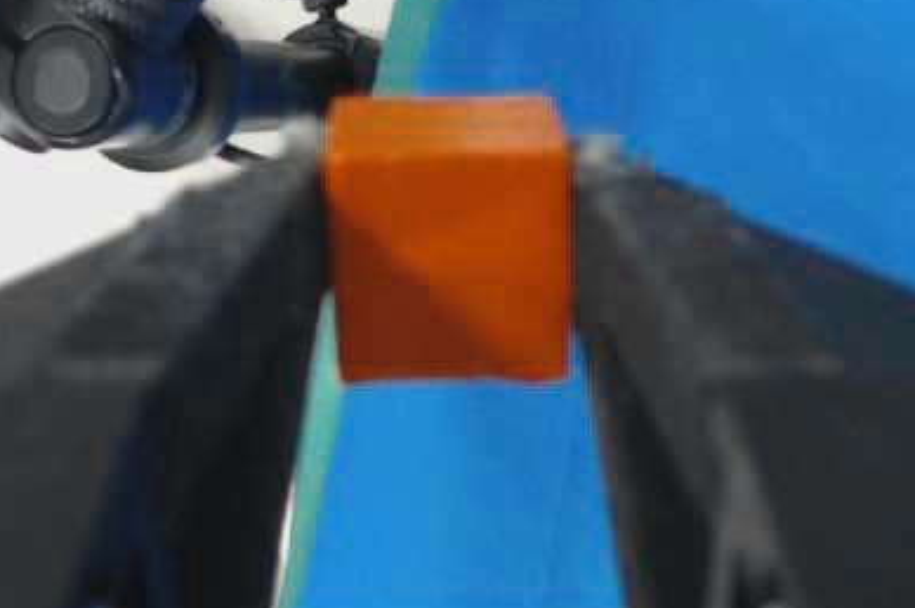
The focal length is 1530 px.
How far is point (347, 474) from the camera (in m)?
0.43
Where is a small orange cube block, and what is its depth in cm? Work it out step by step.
Location: (449, 234)
Endpoints: (448, 97), (448, 380)
Span in the image = 380 - 97 = 283 px
Real span ~ 2.9 cm
Distance = focal length * real span / span in the image = 1530 * 2.9 / 283 = 15.7 cm
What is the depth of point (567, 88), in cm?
41.8
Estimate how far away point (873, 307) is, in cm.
9.7
